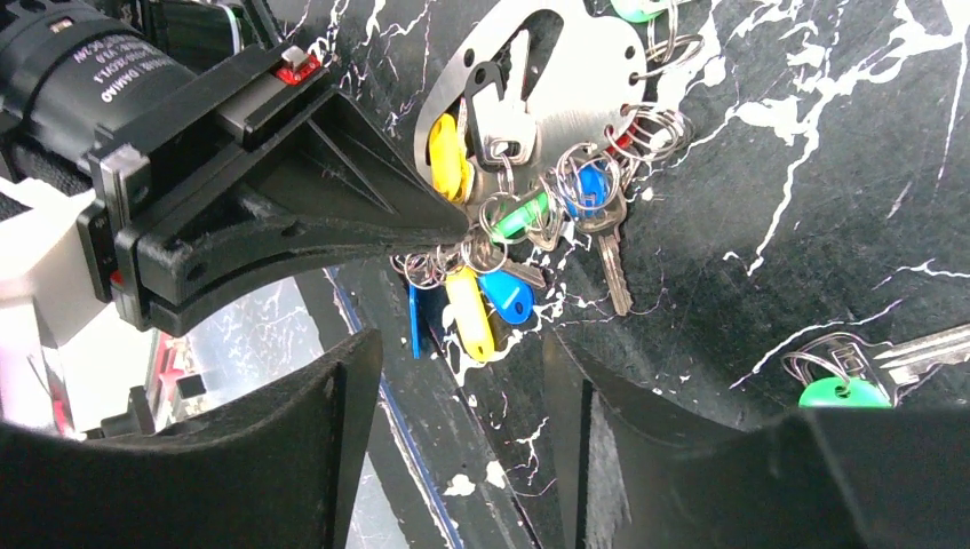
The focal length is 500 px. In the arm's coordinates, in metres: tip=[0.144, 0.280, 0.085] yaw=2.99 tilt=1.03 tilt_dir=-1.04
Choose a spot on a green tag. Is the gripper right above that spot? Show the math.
Green tag: at (826, 391)
Spot straight below the gripper: (594, 305)
Offset right in the picture ≈ 0.081 m
Offset up in the picture ≈ -0.014 m
Picture right, in the arm's axes = (cos(yaw), sin(yaw)) = (cos(2.99), sin(2.99)) = (-0.989, 0.151)
Picture up, in the arm's axes = (-sin(yaw), cos(yaw)) = (-0.151, -0.989)
Move = offset right · picture right + offset up · picture up = 0.081 · (-0.989, 0.151) + (-0.014) · (-0.151, -0.989) = (-0.078, 0.026) m
New position = tip + move = (0.144, 0.280) + (-0.078, 0.026) = (0.066, 0.306) m
Distance to move = √((-0.078)² + 0.026²) = 0.082 m
Lined up (within 0.02 m)? 0.082 ≥ 0.02, so no
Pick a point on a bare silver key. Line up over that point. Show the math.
Bare silver key: at (601, 225)
Spot straight below the gripper: (594, 305)
Offset right in the picture ≈ 0.007 m
Offset up in the picture ≈ 0.032 m
Picture right, in the arm's axes = (cos(yaw), sin(yaw)) = (cos(2.99), sin(2.99)) = (-0.989, 0.151)
Picture up, in the arm's axes = (-sin(yaw), cos(yaw)) = (-0.151, -0.989)
Move = offset right · picture right + offset up · picture up = 0.007 · (-0.989, 0.151) + 0.032 · (-0.151, -0.989) = (-0.012, -0.031) m
New position = tip + move = (0.144, 0.280) + (-0.012, -0.031) = (0.132, 0.249) m
Distance to move = √((-0.012)² + (-0.031)²) = 0.033 m
Lined up before the move (within 0.02 m)? 0.033 ≥ 0.02, so no
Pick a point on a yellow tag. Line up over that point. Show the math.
Yellow tag: at (459, 283)
Spot straight below the gripper: (594, 305)
Offset right in the picture ≈ -0.073 m
Offset up in the picture ≈ 0.002 m
Picture right, in the arm's axes = (cos(yaw), sin(yaw)) = (cos(2.99), sin(2.99)) = (-0.989, 0.151)
Picture up, in the arm's axes = (-sin(yaw), cos(yaw)) = (-0.151, -0.989)
Move = offset right · picture right + offset up · picture up = -0.073 · (-0.989, 0.151) + 0.002 · (-0.151, -0.989) = (0.072, -0.013) m
New position = tip + move = (0.144, 0.280) + (0.072, -0.013) = (0.216, 0.267) m
Distance to move = √(0.072² + (-0.013)²) = 0.073 m
Lined up before the move (within 0.02 m)? 0.073 ≥ 0.02, so no
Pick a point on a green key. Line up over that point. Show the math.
Green key: at (533, 208)
Spot straight below the gripper: (594, 305)
Offset right in the picture ≈ -0.027 m
Offset up in the picture ≈ 0.038 m
Picture right, in the arm's axes = (cos(yaw), sin(yaw)) = (cos(2.99), sin(2.99)) = (-0.989, 0.151)
Picture up, in the arm's axes = (-sin(yaw), cos(yaw)) = (-0.151, -0.989)
Move = offset right · picture right + offset up · picture up = -0.027 · (-0.989, 0.151) + 0.038 · (-0.151, -0.989) = (0.021, -0.042) m
New position = tip + move = (0.144, 0.280) + (0.021, -0.042) = (0.165, 0.238) m
Distance to move = √(0.021² + (-0.042)²) = 0.047 m
Lined up before the move (within 0.02 m)? 0.047 ≥ 0.02, so no
